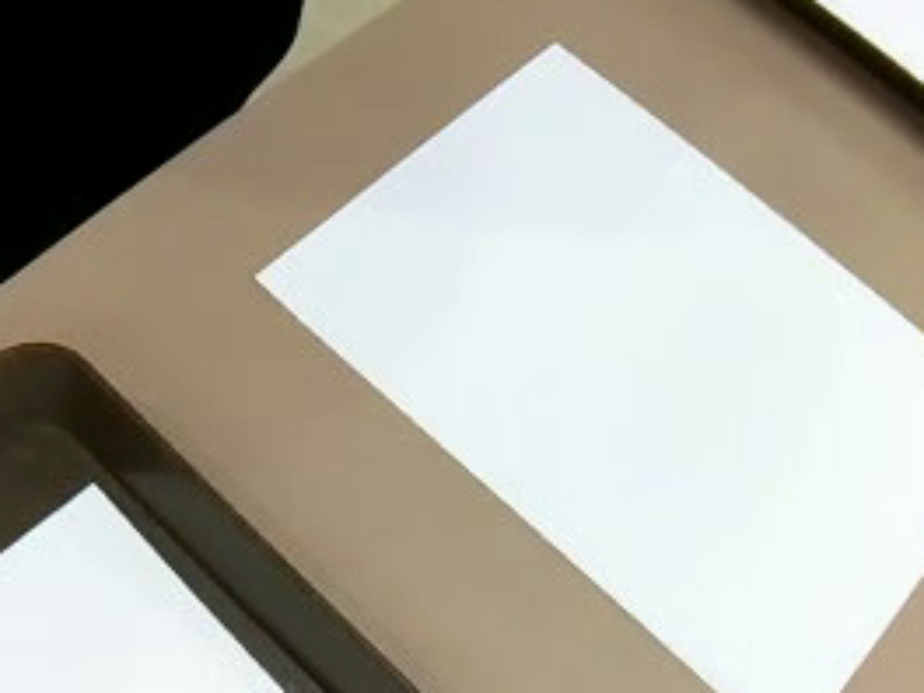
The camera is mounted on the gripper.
The paper at pixel (733, 435) — how long is it?
1) 0.142 meters
2) 0.295 meters
2
Estimate, in the real 3D scene, the distance from the paper at pixel (733, 435) to the dark tray at pixel (33, 432).
1) 0.292 meters
2) 0.169 meters
1
Estimate the distance from the camera to the paper at pixel (733, 435).
1) 0.527 meters
2) 1.089 meters
3) 0.255 meters
4) 2.250 meters
1
